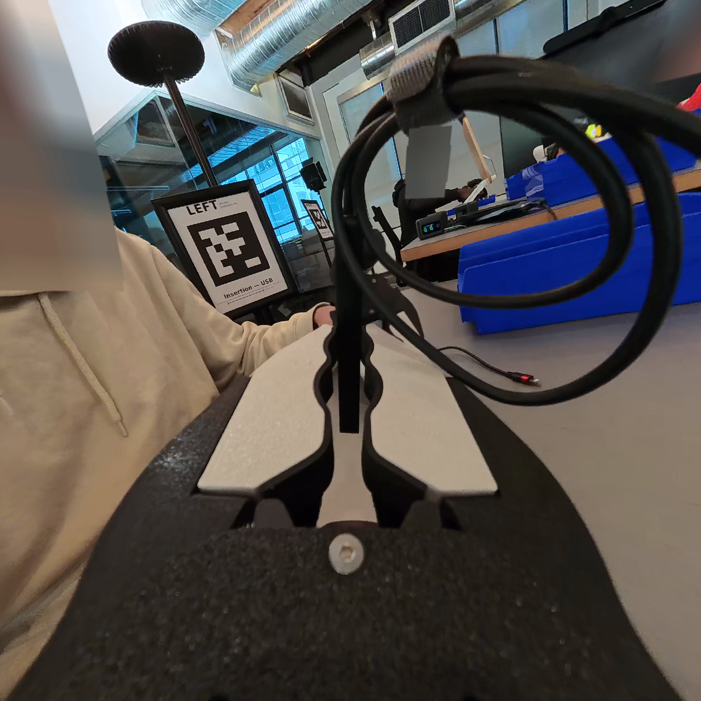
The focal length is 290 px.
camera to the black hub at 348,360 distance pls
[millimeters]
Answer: around 129 mm
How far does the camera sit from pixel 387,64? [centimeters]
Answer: around 373.9 cm
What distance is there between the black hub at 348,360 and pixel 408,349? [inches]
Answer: around 1.2 in
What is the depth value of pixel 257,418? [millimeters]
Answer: around 79 mm
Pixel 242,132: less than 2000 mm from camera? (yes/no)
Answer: no
